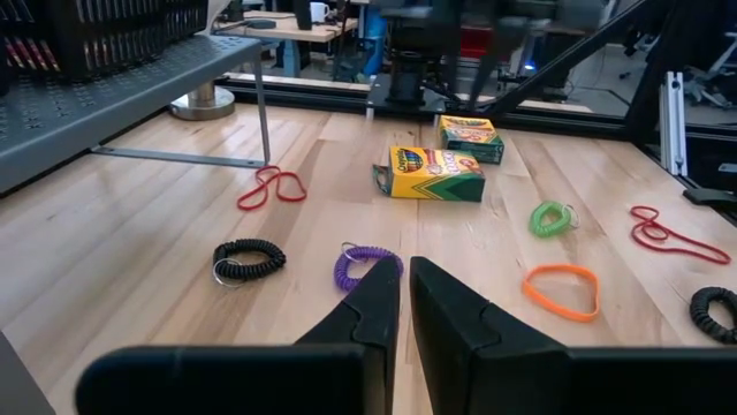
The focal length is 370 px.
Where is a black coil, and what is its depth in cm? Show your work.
Position in the image: (244, 272)
Edges: (213, 259), (286, 259)
Span in pixels = 286 - 213 = 73 px
True span ≈ 5.5 cm
Distance = focal length * true span / span in pixels = 370 * 5.5 / 73 = 27.9 cm
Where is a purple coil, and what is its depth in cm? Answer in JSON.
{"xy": [362, 253], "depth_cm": 30.4}
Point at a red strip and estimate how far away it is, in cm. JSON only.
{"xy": [656, 232], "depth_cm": 36.8}
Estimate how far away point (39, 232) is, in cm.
30.9
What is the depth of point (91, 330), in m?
0.232
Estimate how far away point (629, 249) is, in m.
0.341
